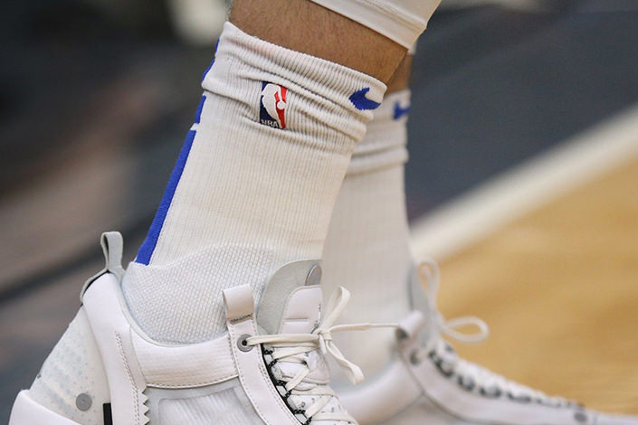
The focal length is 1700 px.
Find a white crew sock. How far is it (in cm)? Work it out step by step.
Position in the image: (248, 183)
Edge pixels: (156, 337), (321, 61)
Span in pixels = sqrt((321 - 156)**2 + (337 - 61)**2) = 322 px
Physical span ~ 18.5 cm
Distance = focal length * physical span / span in pixels = 1700 * 18.5 / 322 = 97.7 cm
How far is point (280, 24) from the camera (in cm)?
94.3
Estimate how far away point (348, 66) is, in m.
0.947
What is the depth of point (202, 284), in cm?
97.3
